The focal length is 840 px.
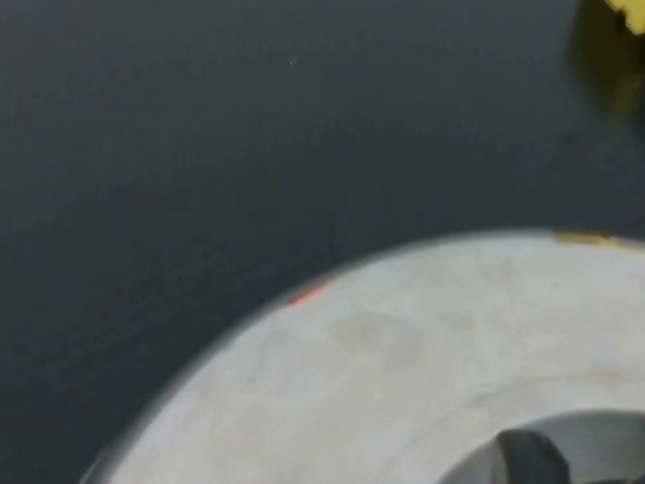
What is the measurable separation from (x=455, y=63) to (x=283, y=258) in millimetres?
99

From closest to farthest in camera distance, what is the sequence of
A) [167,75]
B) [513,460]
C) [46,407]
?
[513,460] → [46,407] → [167,75]

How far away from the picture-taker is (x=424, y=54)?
0.293 m

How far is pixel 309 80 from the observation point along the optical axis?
291mm

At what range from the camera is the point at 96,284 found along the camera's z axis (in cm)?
23.8

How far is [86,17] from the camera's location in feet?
1.046

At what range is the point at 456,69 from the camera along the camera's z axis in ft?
0.939

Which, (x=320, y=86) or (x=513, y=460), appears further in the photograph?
(x=320, y=86)

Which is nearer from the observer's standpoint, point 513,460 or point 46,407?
point 513,460

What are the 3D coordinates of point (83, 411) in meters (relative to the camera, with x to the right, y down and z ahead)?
(-0.060, 0.043, 0.212)

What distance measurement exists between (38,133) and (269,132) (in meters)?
0.073

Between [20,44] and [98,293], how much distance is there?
118 mm

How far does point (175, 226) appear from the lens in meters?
0.251

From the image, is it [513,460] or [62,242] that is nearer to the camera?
[513,460]

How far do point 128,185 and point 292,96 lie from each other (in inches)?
2.48

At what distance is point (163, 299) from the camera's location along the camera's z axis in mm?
235

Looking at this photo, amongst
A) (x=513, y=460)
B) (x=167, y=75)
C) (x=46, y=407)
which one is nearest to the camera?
(x=513, y=460)

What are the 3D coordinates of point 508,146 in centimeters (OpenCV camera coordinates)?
(5.7, -2.9, 26.2)

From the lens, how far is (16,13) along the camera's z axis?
320 millimetres

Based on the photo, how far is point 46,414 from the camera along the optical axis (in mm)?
213

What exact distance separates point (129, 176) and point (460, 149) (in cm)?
10.2

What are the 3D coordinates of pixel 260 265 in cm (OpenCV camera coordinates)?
(-1.7, 0.7, 23.7)

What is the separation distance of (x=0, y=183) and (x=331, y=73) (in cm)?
11.2
